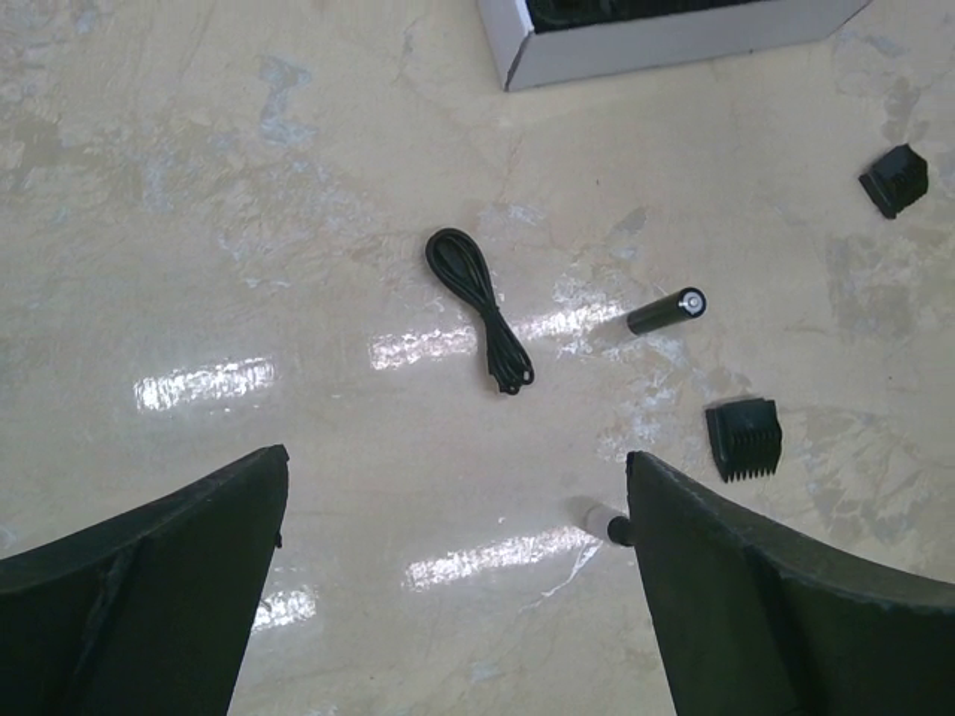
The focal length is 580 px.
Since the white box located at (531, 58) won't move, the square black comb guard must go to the left in the image to meet it.
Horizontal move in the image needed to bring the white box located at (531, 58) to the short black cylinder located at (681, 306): right.
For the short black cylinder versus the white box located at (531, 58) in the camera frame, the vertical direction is down.
